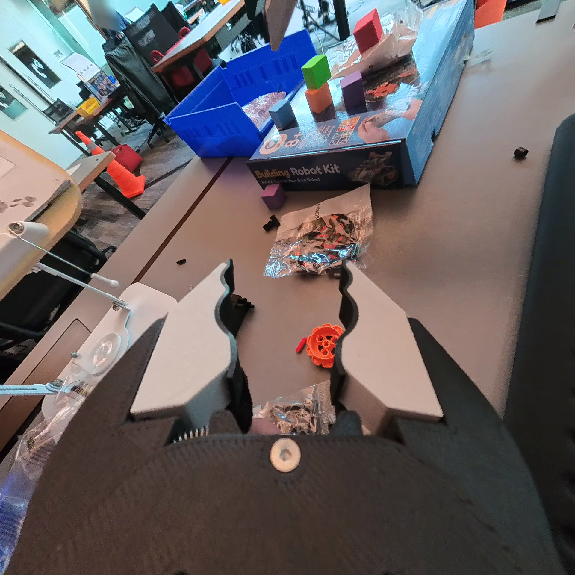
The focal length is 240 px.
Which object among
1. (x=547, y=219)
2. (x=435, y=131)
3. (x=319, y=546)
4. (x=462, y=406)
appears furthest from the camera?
(x=435, y=131)

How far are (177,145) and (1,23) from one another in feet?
15.65

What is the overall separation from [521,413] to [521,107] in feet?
1.09

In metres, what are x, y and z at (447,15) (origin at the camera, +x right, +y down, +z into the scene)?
(0.216, -0.367, 0.325)

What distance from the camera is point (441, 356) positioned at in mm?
75

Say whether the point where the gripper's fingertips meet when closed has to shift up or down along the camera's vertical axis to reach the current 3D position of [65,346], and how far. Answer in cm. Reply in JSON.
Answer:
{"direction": "down", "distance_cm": 11.9}

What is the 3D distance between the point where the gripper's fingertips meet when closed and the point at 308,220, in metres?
0.18

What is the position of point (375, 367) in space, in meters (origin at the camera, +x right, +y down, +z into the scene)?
(0.026, 0.024, 0.072)

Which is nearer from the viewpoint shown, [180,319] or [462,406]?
[462,406]

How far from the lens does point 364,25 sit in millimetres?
287

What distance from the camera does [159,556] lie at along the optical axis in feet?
0.12

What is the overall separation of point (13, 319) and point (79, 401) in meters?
1.16

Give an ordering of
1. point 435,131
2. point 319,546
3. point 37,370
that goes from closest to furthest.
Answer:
point 319,546 → point 435,131 → point 37,370

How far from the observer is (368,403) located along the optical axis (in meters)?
0.06

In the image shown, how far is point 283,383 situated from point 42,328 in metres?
1.44

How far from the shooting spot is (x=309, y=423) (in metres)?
0.19

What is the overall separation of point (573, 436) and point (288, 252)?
255mm

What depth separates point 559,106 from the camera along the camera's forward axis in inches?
9.89

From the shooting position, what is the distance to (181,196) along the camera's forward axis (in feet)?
1.80

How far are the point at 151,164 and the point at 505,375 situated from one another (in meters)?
4.12

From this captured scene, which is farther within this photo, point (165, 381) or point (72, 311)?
point (72, 311)

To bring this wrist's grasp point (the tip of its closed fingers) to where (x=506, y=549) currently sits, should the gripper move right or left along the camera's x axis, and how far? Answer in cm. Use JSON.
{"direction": "right", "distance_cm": 3.5}

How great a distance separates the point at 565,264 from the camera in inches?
6.53

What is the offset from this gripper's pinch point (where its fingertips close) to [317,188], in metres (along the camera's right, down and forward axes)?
(0.043, -0.127, 0.194)

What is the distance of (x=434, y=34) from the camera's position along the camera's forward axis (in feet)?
1.03

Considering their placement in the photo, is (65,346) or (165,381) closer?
(165,381)

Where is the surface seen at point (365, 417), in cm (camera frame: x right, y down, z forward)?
(2.2, 3.6, 6.7)
